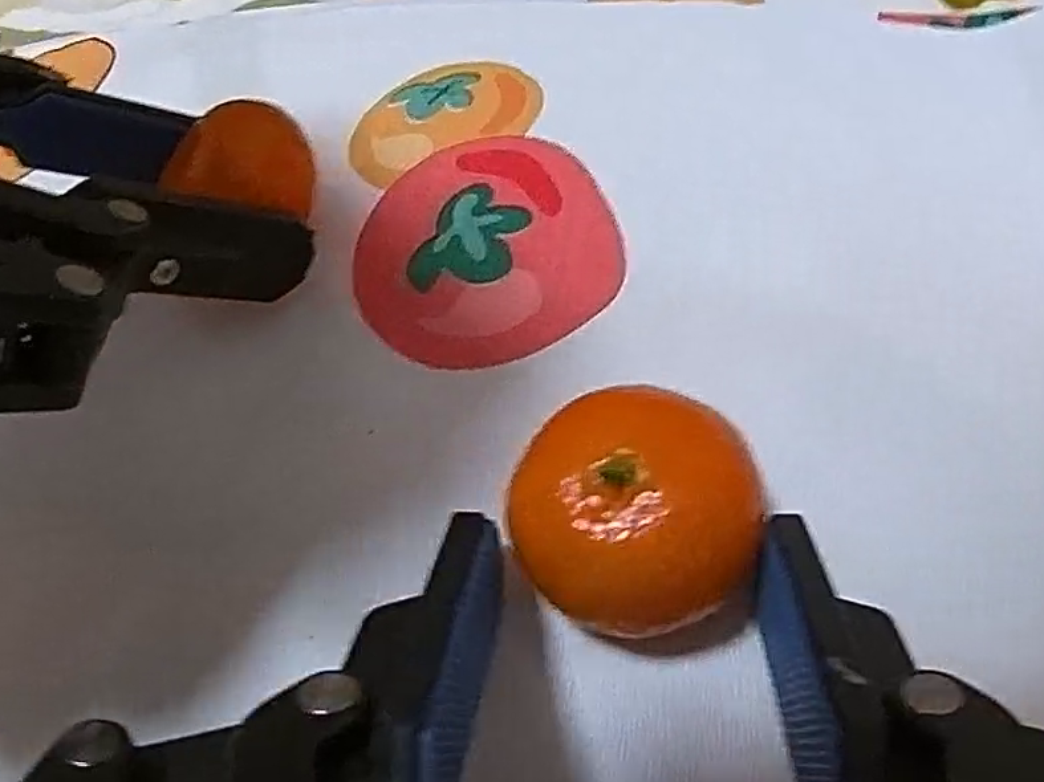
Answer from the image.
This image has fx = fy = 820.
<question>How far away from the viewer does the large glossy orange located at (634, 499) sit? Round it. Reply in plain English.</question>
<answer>The distance from the camera to the large glossy orange located at (634, 499) is 11cm.</answer>
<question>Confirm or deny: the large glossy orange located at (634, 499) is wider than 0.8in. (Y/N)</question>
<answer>Y.</answer>
